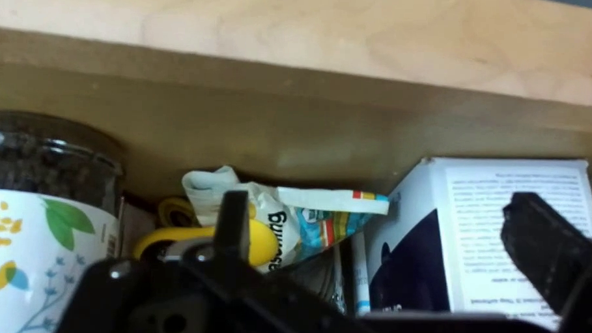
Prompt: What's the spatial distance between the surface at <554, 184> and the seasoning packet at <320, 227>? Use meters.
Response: The real-world distance between the surface at <554, 184> and the seasoning packet at <320, 227> is approximately 0.110 metres.

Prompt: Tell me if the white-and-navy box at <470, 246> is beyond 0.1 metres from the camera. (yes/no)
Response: yes

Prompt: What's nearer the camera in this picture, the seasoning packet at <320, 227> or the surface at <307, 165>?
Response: Comparing how far the seasoning packet at <320, 227> and the surface at <307, 165> are from the camera, the nearer is the surface at <307, 165>.

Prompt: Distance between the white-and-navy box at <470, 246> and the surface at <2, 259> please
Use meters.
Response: Taking depth into account, the white-and-navy box at <470, 246> and the surface at <2, 259> are 0.172 metres apart.

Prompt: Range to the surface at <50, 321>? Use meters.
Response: Looking through the camera, the surface at <50, 321> is about 0.160 metres away.

